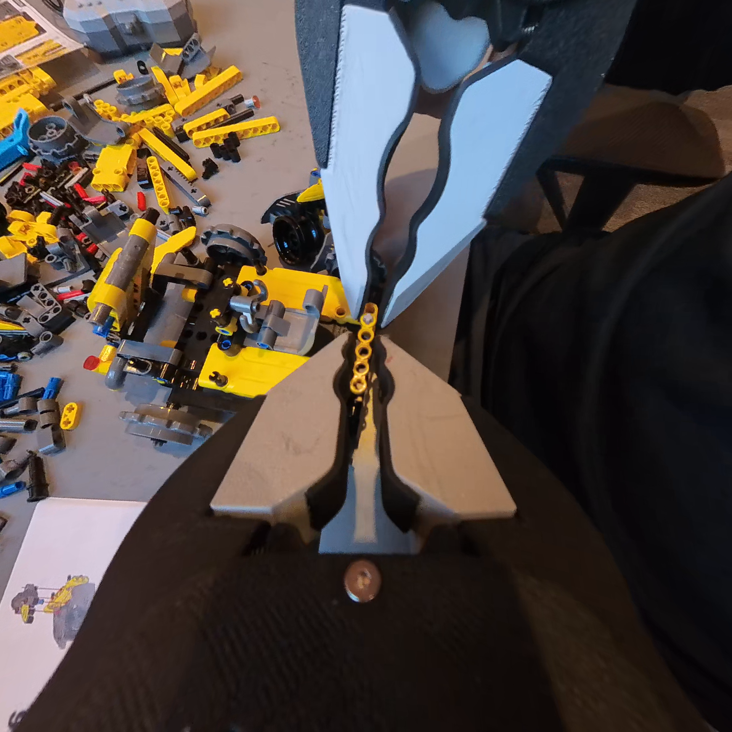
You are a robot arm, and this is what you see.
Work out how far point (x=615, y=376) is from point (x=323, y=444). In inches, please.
6.7
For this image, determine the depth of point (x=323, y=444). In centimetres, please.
7.9
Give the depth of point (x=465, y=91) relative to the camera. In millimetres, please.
95
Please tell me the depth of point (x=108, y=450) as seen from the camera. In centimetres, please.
17.7
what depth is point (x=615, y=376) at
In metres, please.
0.165
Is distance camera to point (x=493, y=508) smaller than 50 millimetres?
no
